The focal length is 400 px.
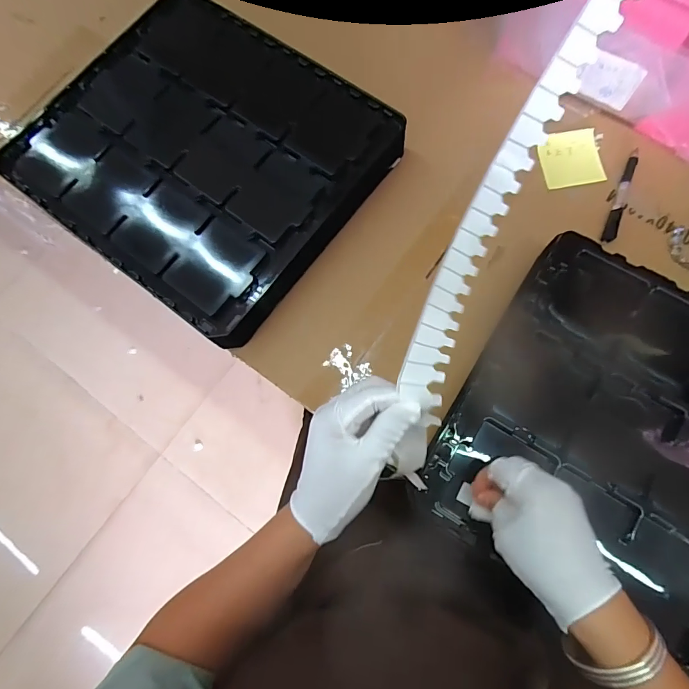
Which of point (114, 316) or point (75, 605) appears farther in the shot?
point (114, 316)

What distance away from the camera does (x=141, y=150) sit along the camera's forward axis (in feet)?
1.636

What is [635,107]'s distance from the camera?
488 mm

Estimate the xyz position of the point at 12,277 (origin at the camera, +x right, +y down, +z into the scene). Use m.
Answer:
(-1.099, -0.219, 1.364)

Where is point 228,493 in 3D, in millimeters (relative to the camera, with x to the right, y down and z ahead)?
(-360, 469, 1239)

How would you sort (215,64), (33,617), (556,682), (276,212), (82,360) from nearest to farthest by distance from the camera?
(556,682), (276,212), (215,64), (33,617), (82,360)

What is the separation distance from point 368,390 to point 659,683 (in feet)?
0.902

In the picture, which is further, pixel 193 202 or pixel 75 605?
pixel 75 605

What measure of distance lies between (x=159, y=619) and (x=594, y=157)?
2.303 feet

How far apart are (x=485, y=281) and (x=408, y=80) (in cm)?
36.1

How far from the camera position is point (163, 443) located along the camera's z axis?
4.218 feet

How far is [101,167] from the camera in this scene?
478 mm

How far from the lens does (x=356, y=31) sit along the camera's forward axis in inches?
22.80

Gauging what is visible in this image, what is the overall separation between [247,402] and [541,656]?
3.416 feet

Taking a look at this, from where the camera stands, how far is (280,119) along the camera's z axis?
0.495 m

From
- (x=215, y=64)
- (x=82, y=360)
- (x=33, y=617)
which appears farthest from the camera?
(x=82, y=360)

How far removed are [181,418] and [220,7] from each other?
1077mm

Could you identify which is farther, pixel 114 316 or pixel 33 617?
pixel 114 316

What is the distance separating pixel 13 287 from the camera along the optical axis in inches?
53.02

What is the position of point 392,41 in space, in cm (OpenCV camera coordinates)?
(7.0, -43.3, 58.7)

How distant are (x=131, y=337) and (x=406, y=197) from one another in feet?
4.588

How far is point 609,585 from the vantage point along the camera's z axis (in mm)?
273

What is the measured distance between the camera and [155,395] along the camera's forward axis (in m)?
1.280
